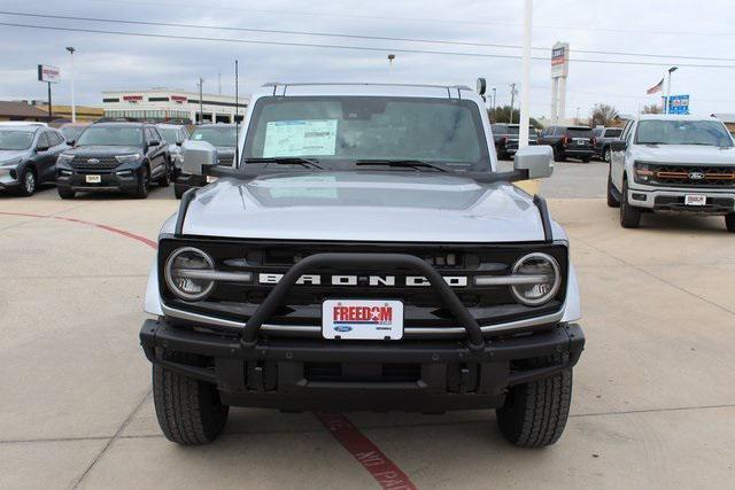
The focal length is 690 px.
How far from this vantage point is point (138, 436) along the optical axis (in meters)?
3.75

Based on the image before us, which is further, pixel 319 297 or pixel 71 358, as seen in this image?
pixel 71 358

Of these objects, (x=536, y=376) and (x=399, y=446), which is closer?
(x=536, y=376)

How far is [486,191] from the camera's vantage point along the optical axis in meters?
3.70

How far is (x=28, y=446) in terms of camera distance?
3615mm

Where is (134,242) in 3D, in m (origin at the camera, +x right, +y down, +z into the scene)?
(-3.28, -0.03, 9.76)

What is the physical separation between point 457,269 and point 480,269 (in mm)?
98

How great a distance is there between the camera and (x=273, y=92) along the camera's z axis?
4.67 metres

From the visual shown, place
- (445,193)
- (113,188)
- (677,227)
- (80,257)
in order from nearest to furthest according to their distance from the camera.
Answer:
1. (445,193)
2. (80,257)
3. (677,227)
4. (113,188)

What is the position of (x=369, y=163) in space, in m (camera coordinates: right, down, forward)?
(0.01, -0.50, 4.21)

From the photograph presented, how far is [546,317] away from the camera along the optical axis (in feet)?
9.74

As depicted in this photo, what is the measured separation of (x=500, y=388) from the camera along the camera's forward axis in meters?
2.89

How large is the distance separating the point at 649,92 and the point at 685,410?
49.8 meters

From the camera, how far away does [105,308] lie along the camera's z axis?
6.30 meters

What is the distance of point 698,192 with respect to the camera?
10.3 m

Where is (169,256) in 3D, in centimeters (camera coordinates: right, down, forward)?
(-85, 5, 297)

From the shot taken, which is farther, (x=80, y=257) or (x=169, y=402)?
(x=80, y=257)

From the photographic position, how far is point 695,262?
8656mm

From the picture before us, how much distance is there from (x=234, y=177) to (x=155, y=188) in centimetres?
1452

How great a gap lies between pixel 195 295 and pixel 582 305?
4598 millimetres

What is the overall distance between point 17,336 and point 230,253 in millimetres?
3403

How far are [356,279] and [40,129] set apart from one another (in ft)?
53.0

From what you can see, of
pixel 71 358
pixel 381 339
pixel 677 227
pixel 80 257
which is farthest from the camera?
pixel 677 227
